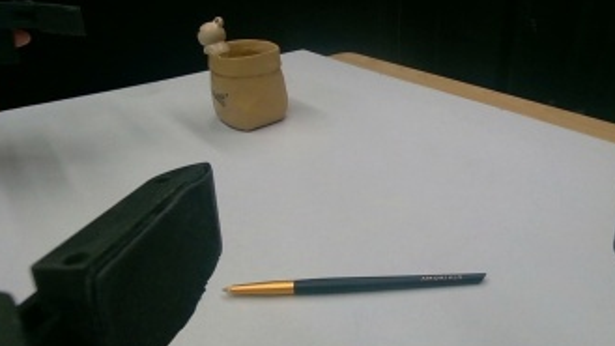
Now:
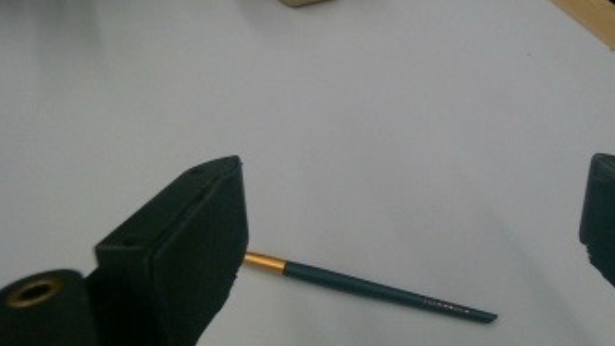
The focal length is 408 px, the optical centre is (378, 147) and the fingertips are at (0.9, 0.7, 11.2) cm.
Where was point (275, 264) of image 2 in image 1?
[285, 285]
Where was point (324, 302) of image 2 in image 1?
[335, 304]
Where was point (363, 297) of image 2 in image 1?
[366, 292]
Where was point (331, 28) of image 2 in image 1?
[284, 138]
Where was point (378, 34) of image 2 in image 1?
[325, 134]
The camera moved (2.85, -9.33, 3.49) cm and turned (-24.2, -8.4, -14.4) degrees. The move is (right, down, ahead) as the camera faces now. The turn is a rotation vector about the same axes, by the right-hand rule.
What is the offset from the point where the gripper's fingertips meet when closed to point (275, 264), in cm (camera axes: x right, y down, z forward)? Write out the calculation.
Match in image 1: (285, 285)
Lens distortion: small
With the camera's turn undone = (285, 285) rotated by (24.2, 8.4, 14.4) degrees = (341, 90)
Parallax in y = 90 - 264 = -174 px
Pixels from centre = 90 - 147 = -57 px
Depth = (focal length * move down - pixels from centre * move ahead) / parallax = (408 * (-9.33) - (-57) * 3.49) / (-174) = (-3806.64 - (-198.93)) / (-174) = -3607.71 / (-174) = 20.7 cm
Right of the camera = (x - centre x) * depth / focal length = (275 - 378) * 20.7 / 408 = -5.2 cm
Down from the camera = (y - centre y) * depth / focal length = (264 - 147) * 20.7 / 408 = 5.9 cm
From the fingertips = (right, down, depth) - fingertips = (-5.2, 5.9, 20.7) - (0.9, 0.7, 11.2) = (-6.1, 5.2, 9.5) cm
Between the fingers? no
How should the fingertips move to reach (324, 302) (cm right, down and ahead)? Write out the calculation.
Match in image 1: (335, 304)
Lens distortion: small
With the camera's turn undone = (335, 304) rotated by (24.2, 8.4, 14.4) degrees = (382, 118)
Parallax in y = 118 - 302 = -184 px
Pixels from centre = 118 - 147 = -29 px
Depth = (focal length * move down - pixels from centre * move ahead) / parallax = (408 * (-9.33) - (-29) * 3.49) / (-184) = (-3806.64 - (-101.21)) / (-184) = -3705.43 / (-184) = 20.1 cm
Right of the camera = (x - centre x) * depth / focal length = (324 - 378) * 20.1 / 408 = -2.7 cm
Down from the camera = (y - centre y) * depth / focal length = (302 - 147) * 20.1 / 408 = 7.6 cm
From the fingertips = (right, down, depth) - fingertips = (-2.7, 7.6, 20.1) - (0.9, 0.7, 11.2) = (-3.6, 6.9, 8.9) cm
Between the fingers? no
